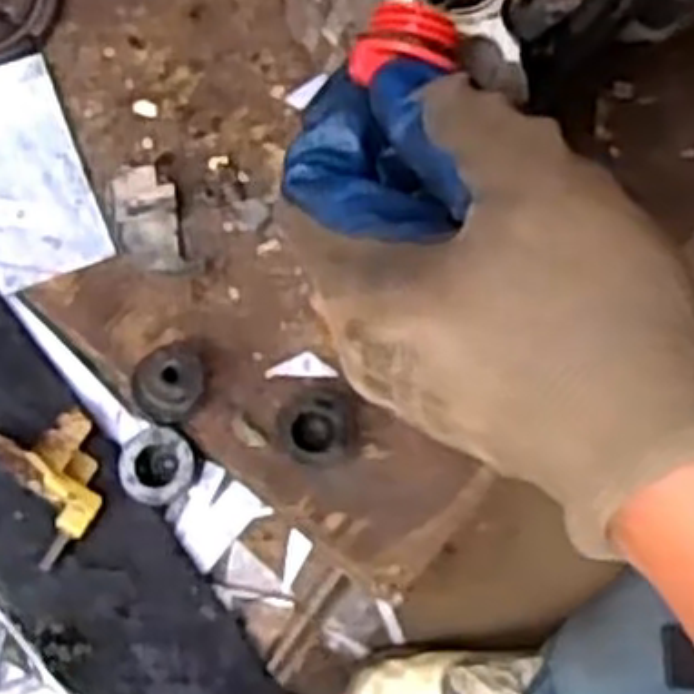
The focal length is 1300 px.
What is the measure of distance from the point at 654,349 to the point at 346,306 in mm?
71

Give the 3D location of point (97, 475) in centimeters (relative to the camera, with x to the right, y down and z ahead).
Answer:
(-8.6, 4.4, 44.0)

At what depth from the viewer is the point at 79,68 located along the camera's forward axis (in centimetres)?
48.3

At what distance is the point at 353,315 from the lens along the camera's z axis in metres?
0.32

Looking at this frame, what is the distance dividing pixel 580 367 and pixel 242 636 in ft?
0.64

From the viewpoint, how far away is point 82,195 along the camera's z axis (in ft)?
1.53

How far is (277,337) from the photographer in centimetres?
46.4

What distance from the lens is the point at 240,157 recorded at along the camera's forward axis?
47.7 centimetres

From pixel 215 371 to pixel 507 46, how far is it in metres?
0.16

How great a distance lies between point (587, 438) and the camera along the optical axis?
0.30 m

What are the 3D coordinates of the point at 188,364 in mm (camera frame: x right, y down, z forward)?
(-53, 6, 433)

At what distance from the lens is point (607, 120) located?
0.50 metres

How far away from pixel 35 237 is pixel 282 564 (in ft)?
0.48

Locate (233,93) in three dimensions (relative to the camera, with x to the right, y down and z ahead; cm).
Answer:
(-4.3, -9.5, 48.6)

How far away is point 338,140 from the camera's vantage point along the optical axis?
34.8 centimetres

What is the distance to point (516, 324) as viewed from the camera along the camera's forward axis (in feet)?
0.98
